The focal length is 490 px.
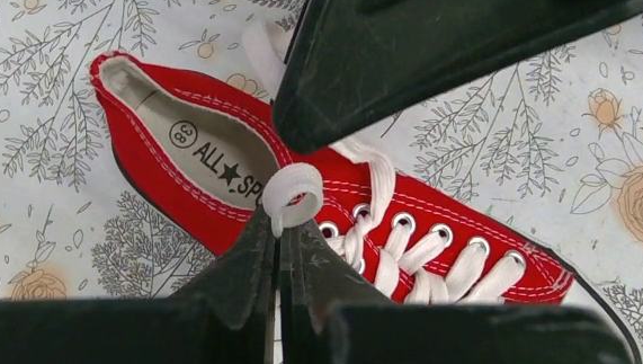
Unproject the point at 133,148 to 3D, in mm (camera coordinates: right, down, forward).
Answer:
(-74, -13, 185)

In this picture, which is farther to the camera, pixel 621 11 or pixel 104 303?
pixel 621 11

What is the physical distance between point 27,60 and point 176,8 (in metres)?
0.081

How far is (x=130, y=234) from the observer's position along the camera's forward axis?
0.232 meters

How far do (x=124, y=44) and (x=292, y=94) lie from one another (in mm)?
177

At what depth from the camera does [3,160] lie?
0.756 ft

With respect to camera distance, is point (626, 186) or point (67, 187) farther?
point (626, 186)

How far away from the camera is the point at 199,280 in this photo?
0.286 ft

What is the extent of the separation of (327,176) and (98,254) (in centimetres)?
12.3

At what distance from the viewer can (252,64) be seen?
24.8cm

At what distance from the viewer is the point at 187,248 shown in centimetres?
23.4

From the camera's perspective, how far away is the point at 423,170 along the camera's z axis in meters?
0.248

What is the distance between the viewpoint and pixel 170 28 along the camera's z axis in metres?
0.246

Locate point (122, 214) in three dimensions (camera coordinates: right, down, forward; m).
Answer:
(-0.098, 0.016, 0.233)

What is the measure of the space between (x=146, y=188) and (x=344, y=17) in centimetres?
13.4

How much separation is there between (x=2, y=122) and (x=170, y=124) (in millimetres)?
107

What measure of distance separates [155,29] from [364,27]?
0.593ft

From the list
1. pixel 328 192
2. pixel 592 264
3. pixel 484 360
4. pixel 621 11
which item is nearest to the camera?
pixel 484 360

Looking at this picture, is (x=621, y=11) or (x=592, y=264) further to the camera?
(x=592, y=264)

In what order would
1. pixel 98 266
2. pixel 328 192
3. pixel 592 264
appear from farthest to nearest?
1. pixel 592 264
2. pixel 98 266
3. pixel 328 192

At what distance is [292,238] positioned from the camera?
0.111 metres

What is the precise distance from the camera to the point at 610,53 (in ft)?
0.873

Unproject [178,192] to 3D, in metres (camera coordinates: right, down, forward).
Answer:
(-0.055, 0.004, 0.184)
